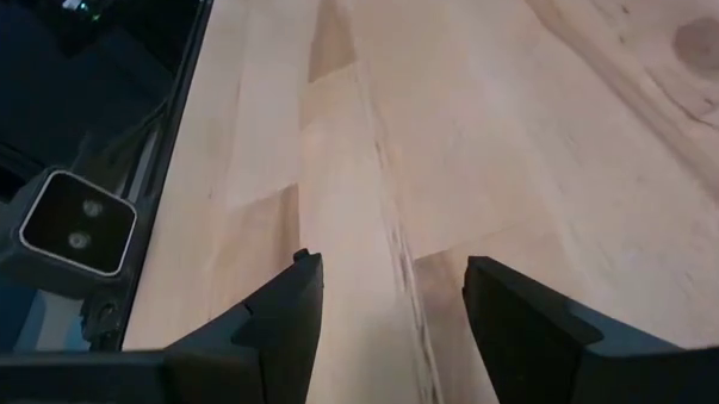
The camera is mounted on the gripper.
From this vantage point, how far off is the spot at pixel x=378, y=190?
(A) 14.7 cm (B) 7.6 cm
A
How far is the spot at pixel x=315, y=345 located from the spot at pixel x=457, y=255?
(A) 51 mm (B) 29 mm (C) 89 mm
A
